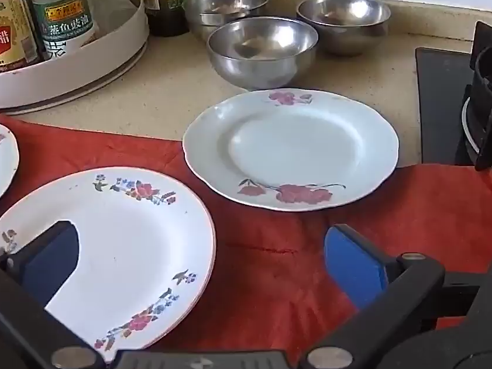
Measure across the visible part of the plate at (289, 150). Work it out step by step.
True span ≈ 17.1 cm
Opposite edges: (183, 150), (398, 150)
Span in pixels = 398 - 183 = 215 px
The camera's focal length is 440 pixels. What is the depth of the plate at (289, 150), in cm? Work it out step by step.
Depth = focal length · true span / span in pixels = 440 · 17.1 / 215 = 35.0 cm
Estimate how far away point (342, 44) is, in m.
0.47
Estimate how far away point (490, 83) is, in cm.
37.5
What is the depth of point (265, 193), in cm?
29.8
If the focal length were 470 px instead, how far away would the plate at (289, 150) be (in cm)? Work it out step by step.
Depth = focal length · true span / span in pixels = 470 · 17.1 / 215 = 37.4 cm
